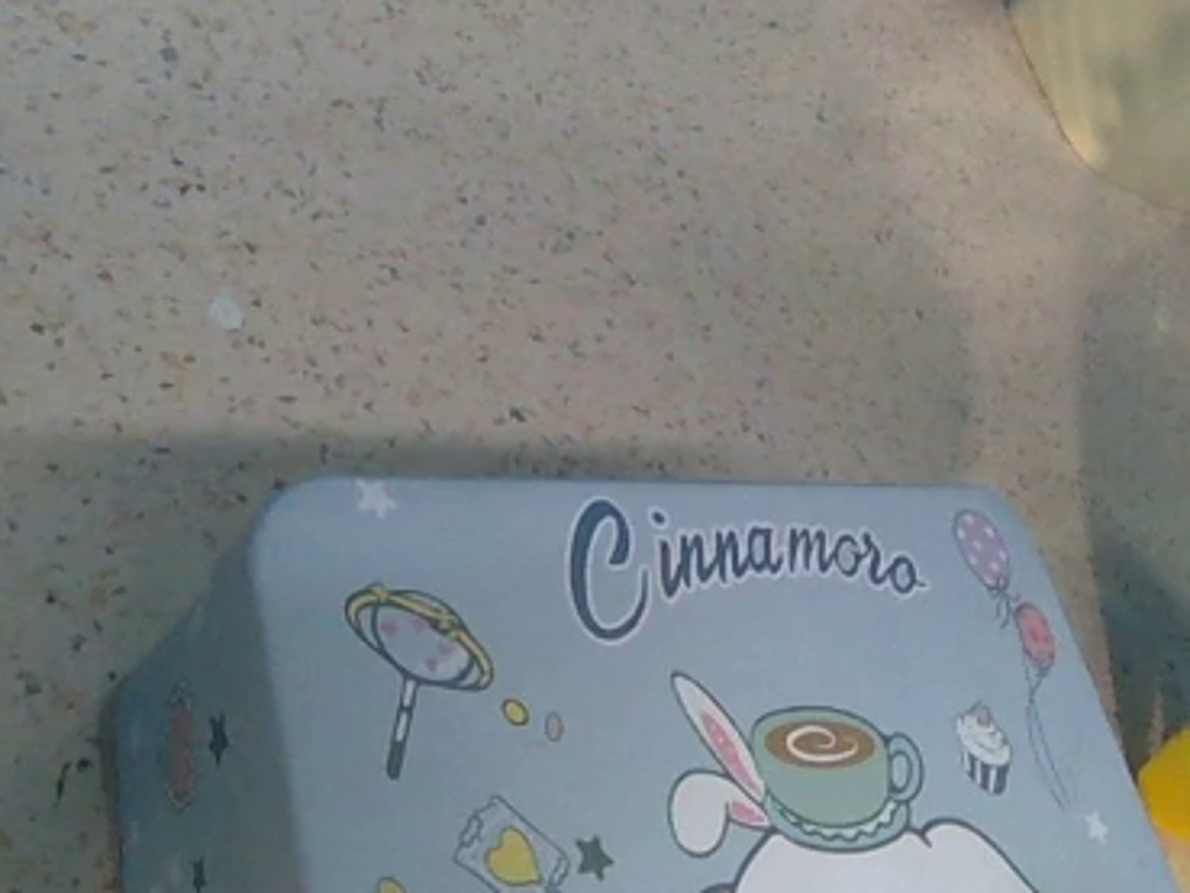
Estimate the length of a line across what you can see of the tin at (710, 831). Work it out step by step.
True size ≈ 18.5 cm
Endpoints: (124, 831), (1149, 831)
Size in pixels = 1149 − 124 = 1025 px
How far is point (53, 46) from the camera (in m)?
0.28
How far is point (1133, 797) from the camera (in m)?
0.24
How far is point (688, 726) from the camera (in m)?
0.19
